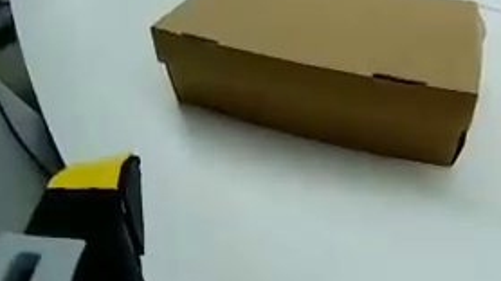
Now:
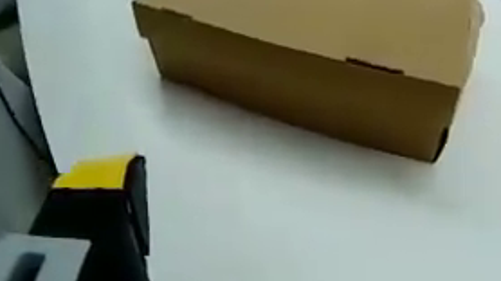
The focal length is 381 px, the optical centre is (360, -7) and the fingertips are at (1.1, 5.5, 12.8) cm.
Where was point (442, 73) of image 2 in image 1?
[459, 83]
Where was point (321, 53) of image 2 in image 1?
[347, 70]
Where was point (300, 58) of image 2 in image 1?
[322, 75]
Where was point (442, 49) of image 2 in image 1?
[454, 61]
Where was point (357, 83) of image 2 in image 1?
[371, 96]
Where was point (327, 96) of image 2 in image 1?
[341, 109]
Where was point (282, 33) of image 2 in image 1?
[304, 52]
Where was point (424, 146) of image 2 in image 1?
[441, 151]
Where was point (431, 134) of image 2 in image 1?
[449, 139]
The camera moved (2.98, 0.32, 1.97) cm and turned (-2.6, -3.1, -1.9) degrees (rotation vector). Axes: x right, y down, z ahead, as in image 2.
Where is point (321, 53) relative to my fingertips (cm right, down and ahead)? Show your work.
Same point in image 1: (347, 70)
Lens distortion: small
Corrected for the turn = (347, 70) rotated by (2.6, 3.1, 1.9) degrees = (365, 52)
Disparity in x = 365 − 321 = 44 px
Pixels from centre = 365 − 360 = 5 px
Depth = (focal length × move right − pixels from centre × move ahead) / disparity = (381 × 2.98 − 5 × 1.97) / 44 = (1135.38 − 9.85) / 44 = 1125.53 / 44 = 25.6 cm
Right of the camera = (x − centre x) × depth / focal length = (321 − 360) × 25.6 / 381 = -2.6 cm
Down from the camera = (y − centre y) × depth / focal length = (53 − (-7)) × 25.6 / 381 = 4.0 cm
From the fingertips = (right, down, depth) − fingertips = (-2.6, 4.0, 25.6) − (1.1, 5.5, 12.8) = (-3.7, -1.5, 12.8) cm
Would closing now pinch that exact spot? no
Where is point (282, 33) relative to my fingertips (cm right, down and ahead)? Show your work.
Same point in image 1: (304, 52)
Lens distortion: small
Corrected for the turn = (304, 52) rotated by (2.6, 3.1, 1.9) degrees = (324, 33)
Disparity in x = 324 − 282 = 42 px
Pixels from centre = 324 − 360 = -36 px
Depth = (focal length × move right − pixels from centre × move ahead) / disparity = (381 × 2.98 − (-36) × 1.97) / 42 = (1135.38 − (-70.92)) / 42 = 1206.3 / 42 = 28.7 cm
Right of the camera = (x − centre x) × depth / focal length = (282 − 360) × 28.7 / 381 = -5.9 cm
Down from the camera = (y − centre y) × depth / focal length = (33 − (-7)) × 28.7 / 381 = 3.0 cm
From the fingertips = (right, down, depth) − fingertips = (-5.9, 3.0, 28.7) − (1.1, 5.5, 12.8) = (-7.0, -2.5, 15.9) cm
Would closing now pinch that exact spot? no
